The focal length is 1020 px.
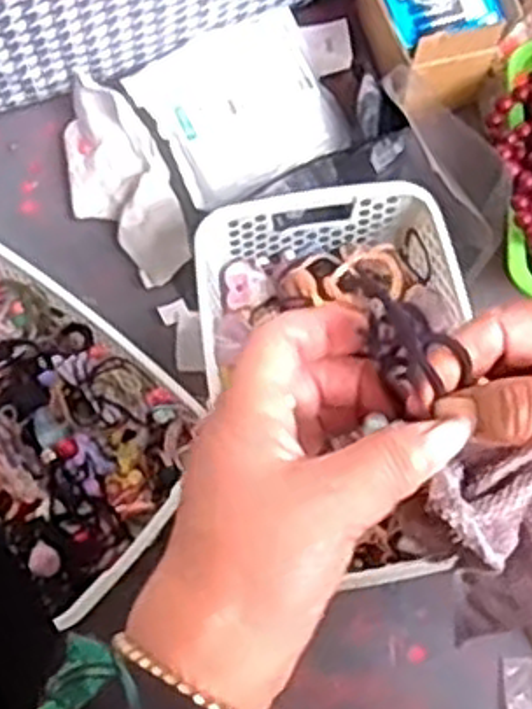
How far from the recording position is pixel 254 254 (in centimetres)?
83.4

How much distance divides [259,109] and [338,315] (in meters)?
0.58

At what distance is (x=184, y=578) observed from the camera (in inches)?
11.81

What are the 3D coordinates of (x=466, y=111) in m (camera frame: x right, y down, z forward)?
(0.185, -0.224, 0.932)

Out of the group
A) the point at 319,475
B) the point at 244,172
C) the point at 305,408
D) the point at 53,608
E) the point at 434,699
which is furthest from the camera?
the point at 244,172

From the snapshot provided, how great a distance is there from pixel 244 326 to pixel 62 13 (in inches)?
10.83

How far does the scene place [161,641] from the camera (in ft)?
0.97

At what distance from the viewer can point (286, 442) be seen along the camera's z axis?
322 mm

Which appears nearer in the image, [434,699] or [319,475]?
[319,475]

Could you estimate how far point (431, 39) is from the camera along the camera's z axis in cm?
82.5

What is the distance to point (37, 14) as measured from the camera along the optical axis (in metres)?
0.78

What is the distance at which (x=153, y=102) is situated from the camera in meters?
0.90

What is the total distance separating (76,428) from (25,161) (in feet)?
0.93

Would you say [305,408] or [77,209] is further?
[77,209]

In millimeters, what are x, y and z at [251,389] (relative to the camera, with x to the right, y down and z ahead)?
(-5, 11, 329)

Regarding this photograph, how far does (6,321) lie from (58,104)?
0.759 feet

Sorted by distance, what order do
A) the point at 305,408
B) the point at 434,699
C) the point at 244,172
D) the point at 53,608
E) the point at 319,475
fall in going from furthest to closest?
the point at 244,172
the point at 434,699
the point at 53,608
the point at 305,408
the point at 319,475

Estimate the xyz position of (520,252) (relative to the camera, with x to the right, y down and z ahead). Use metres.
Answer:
(0.202, -0.080, 0.800)

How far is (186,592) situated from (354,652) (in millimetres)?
518

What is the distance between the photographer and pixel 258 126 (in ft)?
2.93

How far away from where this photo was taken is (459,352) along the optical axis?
0.34 meters

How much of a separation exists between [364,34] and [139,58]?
0.690ft
